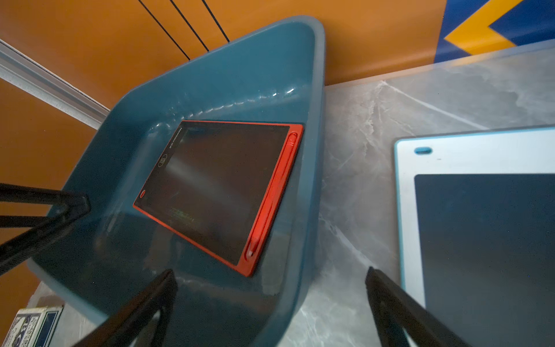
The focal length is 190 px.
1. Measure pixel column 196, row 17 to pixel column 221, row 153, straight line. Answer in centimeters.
around 14.7 cm
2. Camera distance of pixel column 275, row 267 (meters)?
around 0.164 m
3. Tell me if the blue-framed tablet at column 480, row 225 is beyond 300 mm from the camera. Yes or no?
no
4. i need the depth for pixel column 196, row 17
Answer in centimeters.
around 22.3 cm
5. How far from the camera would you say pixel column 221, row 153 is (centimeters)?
around 25.0 cm
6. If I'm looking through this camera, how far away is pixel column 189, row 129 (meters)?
around 0.302 m
